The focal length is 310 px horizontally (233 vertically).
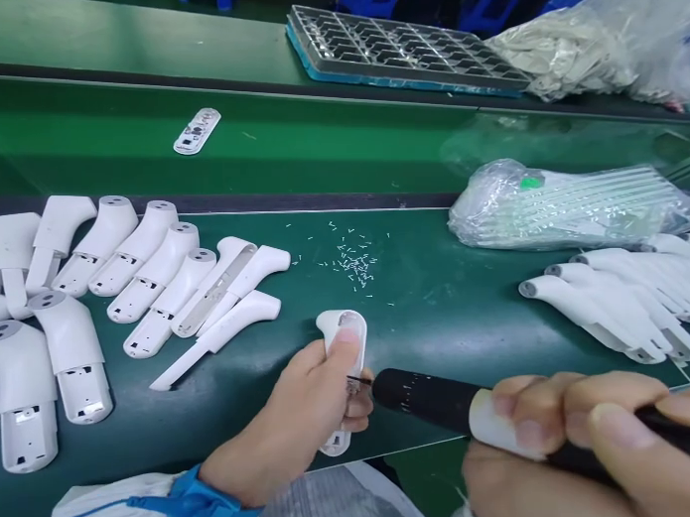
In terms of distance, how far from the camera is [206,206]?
36.1cm

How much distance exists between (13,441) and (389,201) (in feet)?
1.643

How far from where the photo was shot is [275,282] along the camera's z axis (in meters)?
0.331

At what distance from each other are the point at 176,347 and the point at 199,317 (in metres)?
0.043

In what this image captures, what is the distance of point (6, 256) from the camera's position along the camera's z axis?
0.741 ft

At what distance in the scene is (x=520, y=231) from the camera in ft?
1.415

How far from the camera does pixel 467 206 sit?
0.446m

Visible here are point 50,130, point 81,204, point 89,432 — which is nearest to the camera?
point 89,432

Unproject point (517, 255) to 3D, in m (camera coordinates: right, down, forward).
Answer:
(0.237, -0.003, 0.484)

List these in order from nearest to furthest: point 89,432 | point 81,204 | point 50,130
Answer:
point 89,432 → point 81,204 → point 50,130

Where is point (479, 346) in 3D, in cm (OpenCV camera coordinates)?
(14.6, 13.0, 36.4)

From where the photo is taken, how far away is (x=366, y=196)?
17.80 inches

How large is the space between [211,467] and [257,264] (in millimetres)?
210

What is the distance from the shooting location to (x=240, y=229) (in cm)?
35.7

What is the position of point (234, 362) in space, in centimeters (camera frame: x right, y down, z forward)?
(-10.5, 12.8, 26.7)

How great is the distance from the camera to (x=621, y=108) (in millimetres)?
890

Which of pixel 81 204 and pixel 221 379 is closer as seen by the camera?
pixel 221 379

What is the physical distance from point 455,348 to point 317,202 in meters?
0.282

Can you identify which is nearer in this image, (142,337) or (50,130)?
(142,337)

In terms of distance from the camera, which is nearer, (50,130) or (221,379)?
(221,379)

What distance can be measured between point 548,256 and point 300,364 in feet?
1.462

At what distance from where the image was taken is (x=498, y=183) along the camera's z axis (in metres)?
0.438

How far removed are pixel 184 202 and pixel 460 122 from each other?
1.004m
